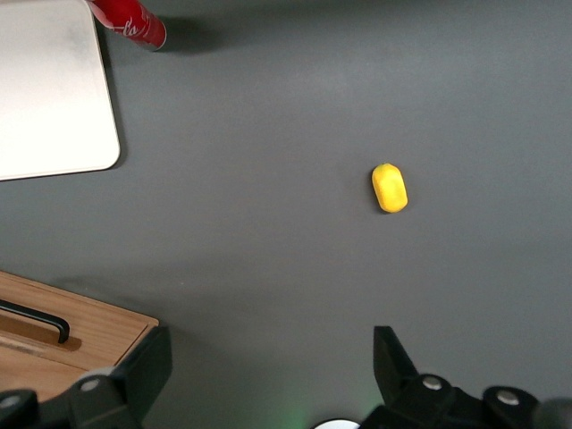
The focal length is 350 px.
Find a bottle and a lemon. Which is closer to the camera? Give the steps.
Bottle: pixel (129, 25), depth ~ 42.3 cm
Lemon: pixel (389, 187), depth ~ 53.6 cm
Depths: 42.3 < 53.6
Closer: bottle
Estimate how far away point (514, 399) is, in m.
0.086
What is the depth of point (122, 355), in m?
0.523
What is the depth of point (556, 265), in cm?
61.2
